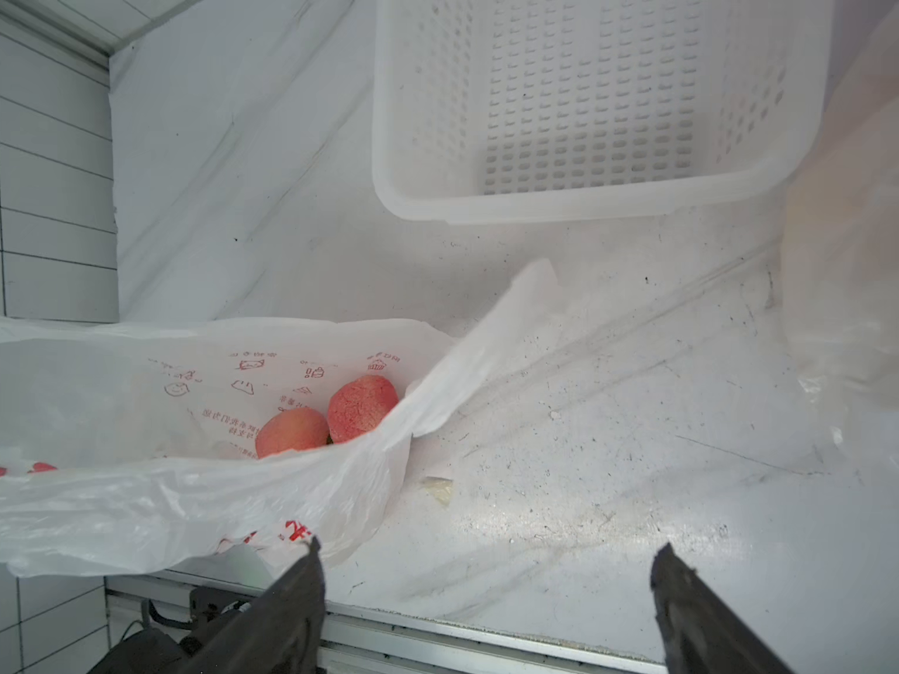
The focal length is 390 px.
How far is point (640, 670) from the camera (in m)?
0.314
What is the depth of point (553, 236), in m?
0.344
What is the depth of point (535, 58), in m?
0.348
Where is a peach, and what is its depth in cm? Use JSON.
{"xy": [363, 400], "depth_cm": 32.1}
